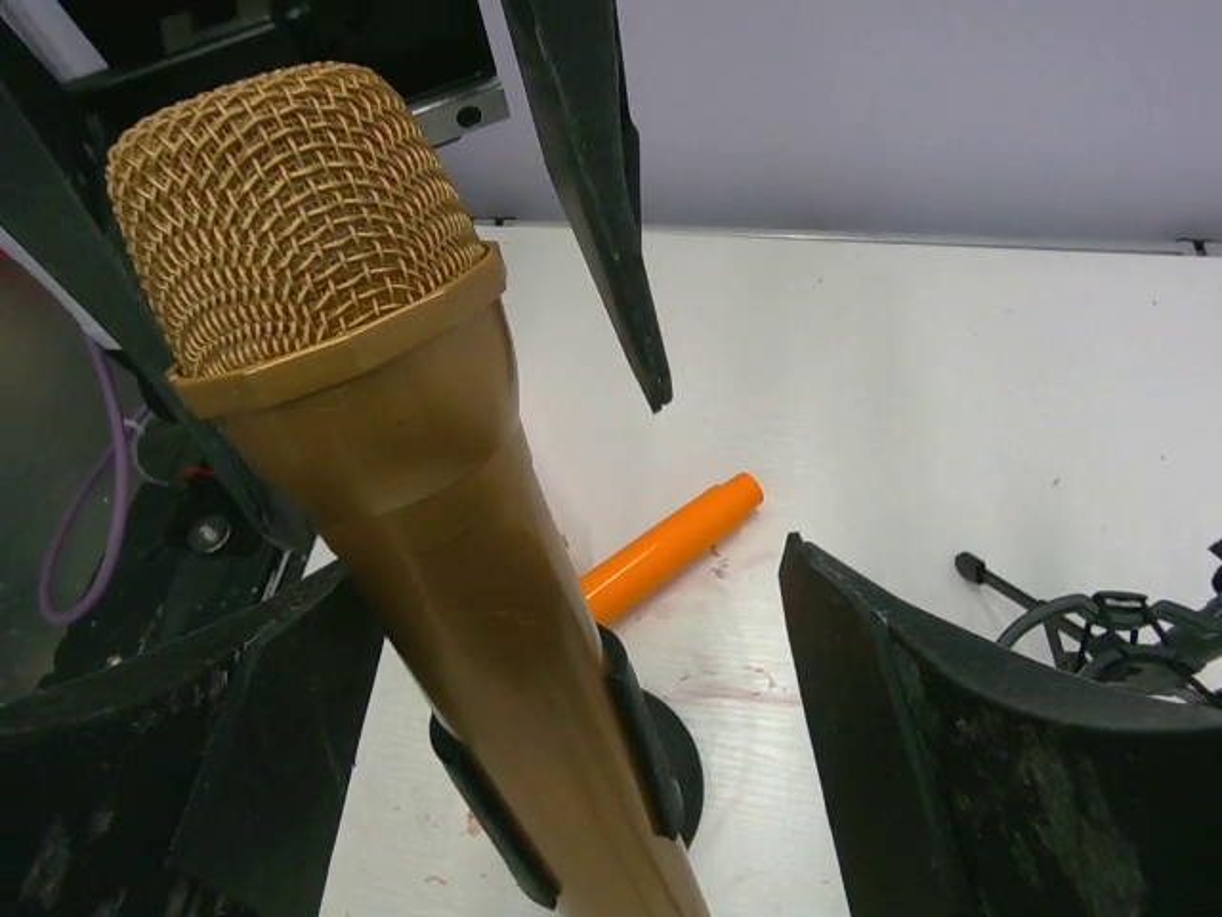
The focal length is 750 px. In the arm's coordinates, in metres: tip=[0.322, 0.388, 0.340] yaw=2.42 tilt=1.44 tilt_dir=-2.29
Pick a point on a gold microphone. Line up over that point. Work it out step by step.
Gold microphone: pixel (319, 277)
Where the gripper would land: (636, 803)
Gap right in the picture ≈ -0.027 m
Gap up in the picture ≈ 0.007 m
Picture right, in the arm's axes = (cos(yaw), sin(yaw)) = (cos(2.42), sin(2.42)) = (-0.751, 0.661)
Picture up, in the arm's axes = (-sin(yaw), cos(yaw)) = (-0.661, -0.751)
Move = gap right × picture right + gap up × picture up = -0.027 × (-0.751, 0.661) + 0.007 × (-0.661, -0.751) = (0.016, -0.023) m
Goal = tip + move = (0.322, 0.388) + (0.016, -0.023) = (0.338, 0.365) m
Length of the move = √(0.016² + (-0.023)²) = 0.028 m
Already lined up (within 0.02 m)? 0.028 ≥ 0.02, so no
